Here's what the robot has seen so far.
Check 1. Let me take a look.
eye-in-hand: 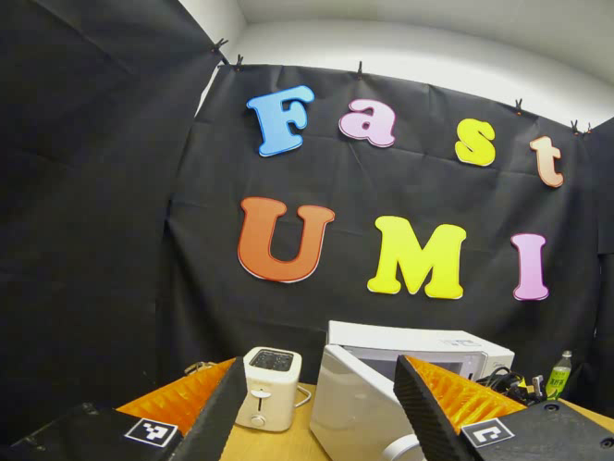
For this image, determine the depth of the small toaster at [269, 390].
452 millimetres or so.
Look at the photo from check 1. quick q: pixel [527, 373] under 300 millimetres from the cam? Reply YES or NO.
NO
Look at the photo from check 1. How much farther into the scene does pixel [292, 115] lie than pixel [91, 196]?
Around 406 millimetres deeper.
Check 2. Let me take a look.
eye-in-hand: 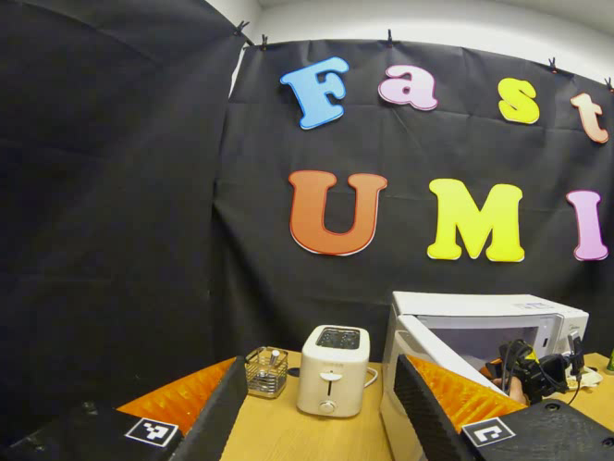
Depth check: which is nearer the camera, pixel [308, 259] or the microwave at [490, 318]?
The closer one is the microwave at [490, 318].
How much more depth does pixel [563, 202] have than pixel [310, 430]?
About 314 millimetres.
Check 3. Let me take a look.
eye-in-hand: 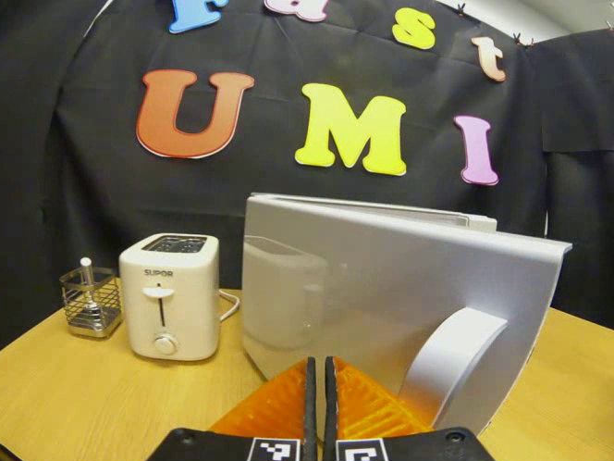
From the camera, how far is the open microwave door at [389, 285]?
Around 149 millimetres.
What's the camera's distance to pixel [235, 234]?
I'd say 722 millimetres.
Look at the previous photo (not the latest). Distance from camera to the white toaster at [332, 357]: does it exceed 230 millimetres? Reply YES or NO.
YES
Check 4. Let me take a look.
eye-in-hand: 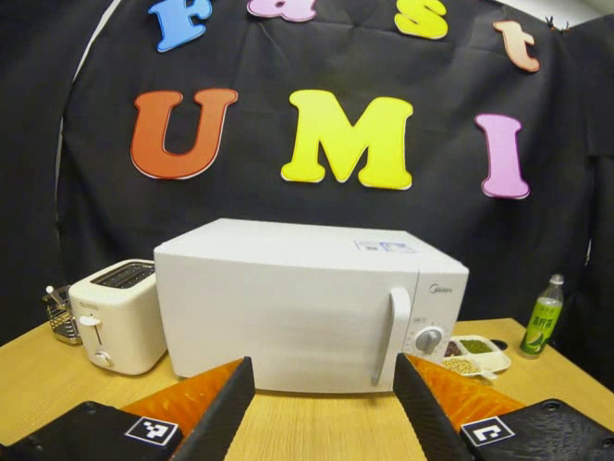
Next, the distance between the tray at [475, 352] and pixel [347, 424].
Roughly 338 millimetres.
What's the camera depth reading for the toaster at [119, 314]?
I'd estimate 332 millimetres.
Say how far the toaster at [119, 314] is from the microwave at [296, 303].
About 250 millimetres apart.
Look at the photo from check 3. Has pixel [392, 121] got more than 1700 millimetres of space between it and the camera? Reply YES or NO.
NO
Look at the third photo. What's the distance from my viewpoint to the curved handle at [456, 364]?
Roughly 91 millimetres.
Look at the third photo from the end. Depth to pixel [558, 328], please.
Estimated at 367 millimetres.
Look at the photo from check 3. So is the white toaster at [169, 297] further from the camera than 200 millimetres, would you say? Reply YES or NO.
YES
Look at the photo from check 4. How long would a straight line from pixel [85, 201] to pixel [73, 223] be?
88 millimetres or so.
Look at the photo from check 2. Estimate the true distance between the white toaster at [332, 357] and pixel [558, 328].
I'd say 425 millimetres.
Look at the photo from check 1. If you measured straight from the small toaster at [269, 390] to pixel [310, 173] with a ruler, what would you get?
It's about 768 millimetres.
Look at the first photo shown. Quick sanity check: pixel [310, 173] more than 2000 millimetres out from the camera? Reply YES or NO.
NO
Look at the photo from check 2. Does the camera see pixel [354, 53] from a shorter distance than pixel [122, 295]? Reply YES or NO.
NO
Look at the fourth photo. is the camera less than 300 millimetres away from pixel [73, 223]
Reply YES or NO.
NO
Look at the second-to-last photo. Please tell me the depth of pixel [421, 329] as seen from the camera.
Somewhere near 130 millimetres.
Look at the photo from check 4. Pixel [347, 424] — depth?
Around 304 millimetres.
